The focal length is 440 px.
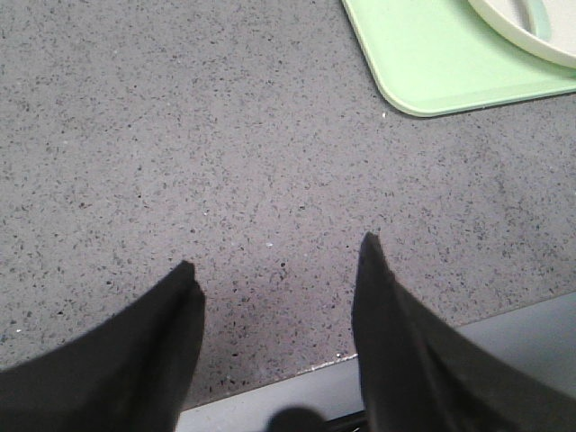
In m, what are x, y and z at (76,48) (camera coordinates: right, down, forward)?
(-0.150, -0.105, 0.316)

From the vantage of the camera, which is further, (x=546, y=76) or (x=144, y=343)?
(x=546, y=76)

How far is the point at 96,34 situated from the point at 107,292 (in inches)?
7.47

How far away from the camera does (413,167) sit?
319 millimetres

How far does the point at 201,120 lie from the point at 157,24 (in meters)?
0.09

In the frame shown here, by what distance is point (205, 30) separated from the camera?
0.34 metres

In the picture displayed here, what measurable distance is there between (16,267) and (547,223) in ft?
1.13

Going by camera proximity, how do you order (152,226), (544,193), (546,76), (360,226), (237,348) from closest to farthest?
(237,348) → (152,226) → (360,226) → (544,193) → (546,76)

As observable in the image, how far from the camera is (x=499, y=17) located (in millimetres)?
353

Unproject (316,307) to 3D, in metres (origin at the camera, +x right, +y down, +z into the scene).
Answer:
(0.017, 0.068, 0.268)

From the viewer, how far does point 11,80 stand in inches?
11.70

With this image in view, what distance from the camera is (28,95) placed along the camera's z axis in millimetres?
295

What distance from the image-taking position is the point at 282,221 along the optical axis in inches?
11.31

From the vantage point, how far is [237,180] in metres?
0.29

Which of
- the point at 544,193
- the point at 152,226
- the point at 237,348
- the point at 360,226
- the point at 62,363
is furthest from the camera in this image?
the point at 544,193

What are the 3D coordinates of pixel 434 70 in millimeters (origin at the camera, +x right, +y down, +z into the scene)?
(117, -101, 358)

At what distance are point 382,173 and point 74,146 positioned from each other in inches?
8.16

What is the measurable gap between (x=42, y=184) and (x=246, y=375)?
0.551 feet

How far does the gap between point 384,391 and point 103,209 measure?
0.733ft

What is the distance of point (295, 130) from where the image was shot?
0.32 m

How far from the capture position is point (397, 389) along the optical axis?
0.09 meters

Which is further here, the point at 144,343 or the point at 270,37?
the point at 270,37

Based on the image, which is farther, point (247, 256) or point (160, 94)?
point (160, 94)
